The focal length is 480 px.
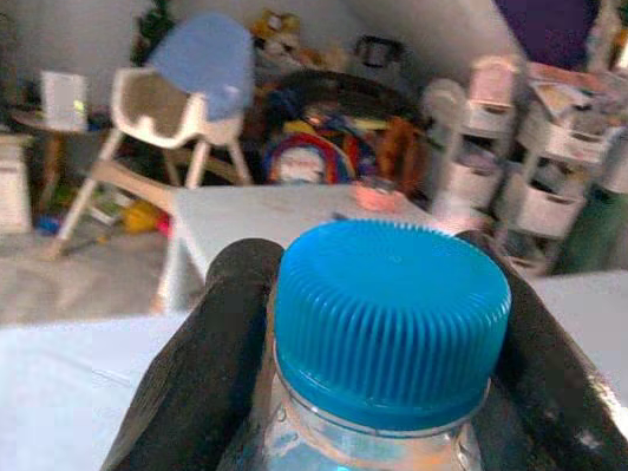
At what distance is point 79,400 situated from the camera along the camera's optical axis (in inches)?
11.70

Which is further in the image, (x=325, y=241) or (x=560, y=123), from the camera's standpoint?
(x=560, y=123)

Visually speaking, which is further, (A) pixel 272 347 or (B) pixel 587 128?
(B) pixel 587 128

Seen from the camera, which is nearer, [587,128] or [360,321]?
[360,321]

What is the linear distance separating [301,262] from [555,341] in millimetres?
40

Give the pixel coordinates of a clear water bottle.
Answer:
[380, 344]

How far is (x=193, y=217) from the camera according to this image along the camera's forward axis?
1103 millimetres

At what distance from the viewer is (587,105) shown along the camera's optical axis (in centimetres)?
139.9

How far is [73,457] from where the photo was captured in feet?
0.867

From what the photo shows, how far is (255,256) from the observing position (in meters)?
0.087

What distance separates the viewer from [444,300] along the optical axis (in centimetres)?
6.1

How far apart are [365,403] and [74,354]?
323 mm

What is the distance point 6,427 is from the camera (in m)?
0.273

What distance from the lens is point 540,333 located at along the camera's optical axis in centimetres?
7.2

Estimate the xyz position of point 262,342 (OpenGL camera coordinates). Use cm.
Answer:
(-0.7, -1.5, -6.7)

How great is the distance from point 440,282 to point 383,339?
1.2 cm

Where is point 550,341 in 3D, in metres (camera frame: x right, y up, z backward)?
(0.035, -0.016, -0.071)

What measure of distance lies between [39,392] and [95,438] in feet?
0.170
